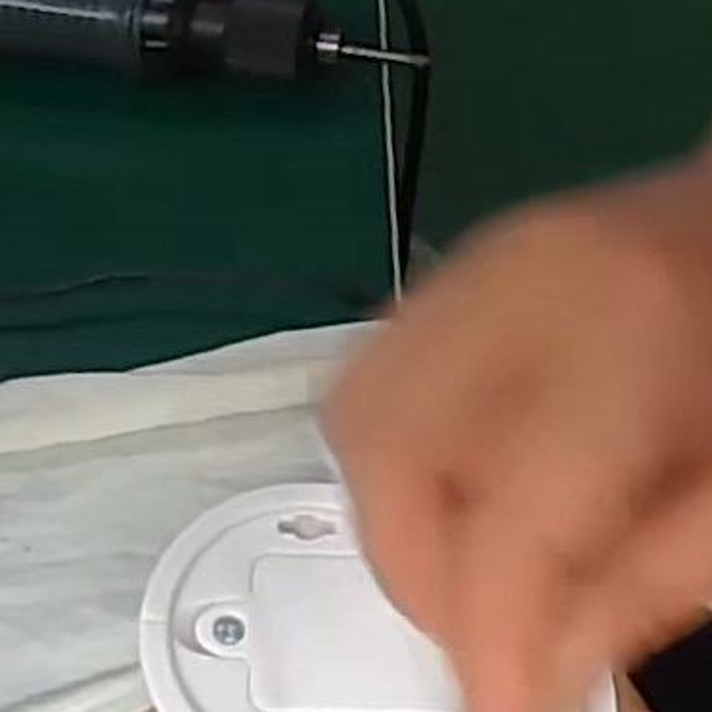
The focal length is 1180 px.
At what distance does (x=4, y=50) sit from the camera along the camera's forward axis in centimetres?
39.9

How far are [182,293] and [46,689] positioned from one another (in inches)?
7.08

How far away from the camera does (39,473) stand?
1.036 ft

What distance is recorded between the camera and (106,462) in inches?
12.36

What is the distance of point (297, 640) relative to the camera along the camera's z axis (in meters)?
0.235

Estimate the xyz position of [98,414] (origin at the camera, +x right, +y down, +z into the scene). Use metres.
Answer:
(-0.069, 0.016, 0.315)

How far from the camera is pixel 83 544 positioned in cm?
30.2

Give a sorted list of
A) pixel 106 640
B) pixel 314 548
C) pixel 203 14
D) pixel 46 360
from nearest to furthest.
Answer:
pixel 314 548 → pixel 106 640 → pixel 203 14 → pixel 46 360

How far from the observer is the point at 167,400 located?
1.032 feet

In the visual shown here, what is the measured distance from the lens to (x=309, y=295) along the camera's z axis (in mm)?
431

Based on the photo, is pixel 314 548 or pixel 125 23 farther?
pixel 125 23

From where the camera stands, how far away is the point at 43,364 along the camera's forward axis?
1.451 ft

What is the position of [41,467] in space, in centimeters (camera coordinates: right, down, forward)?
(-8.5, 3.0, 31.6)

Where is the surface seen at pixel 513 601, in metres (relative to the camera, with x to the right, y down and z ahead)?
(0.025, 0.039, 0.194)

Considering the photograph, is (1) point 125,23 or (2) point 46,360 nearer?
(1) point 125,23

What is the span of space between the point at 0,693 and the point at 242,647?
8.1 cm

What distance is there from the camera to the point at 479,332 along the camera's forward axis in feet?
0.644

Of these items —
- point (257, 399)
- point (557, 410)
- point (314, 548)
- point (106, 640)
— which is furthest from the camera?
point (257, 399)

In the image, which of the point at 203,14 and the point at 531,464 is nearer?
the point at 531,464

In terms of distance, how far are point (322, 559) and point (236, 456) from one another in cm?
7.7

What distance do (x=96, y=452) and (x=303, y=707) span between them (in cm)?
11.5

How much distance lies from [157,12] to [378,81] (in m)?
0.077

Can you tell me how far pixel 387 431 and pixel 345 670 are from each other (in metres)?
0.060
